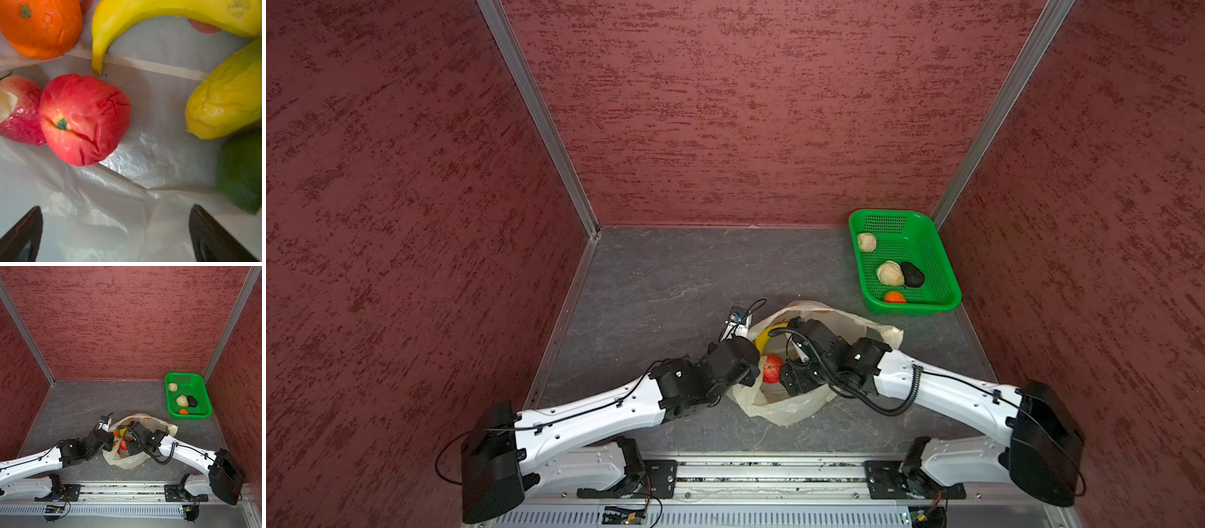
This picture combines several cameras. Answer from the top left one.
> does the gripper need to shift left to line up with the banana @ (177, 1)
No
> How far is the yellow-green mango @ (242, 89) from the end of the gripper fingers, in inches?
~4.5 inches
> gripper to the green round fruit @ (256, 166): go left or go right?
Right
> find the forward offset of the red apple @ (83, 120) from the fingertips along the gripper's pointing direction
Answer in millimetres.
~44 millimetres
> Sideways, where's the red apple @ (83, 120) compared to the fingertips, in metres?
Left 0.019 metres
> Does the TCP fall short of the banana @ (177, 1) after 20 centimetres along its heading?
No
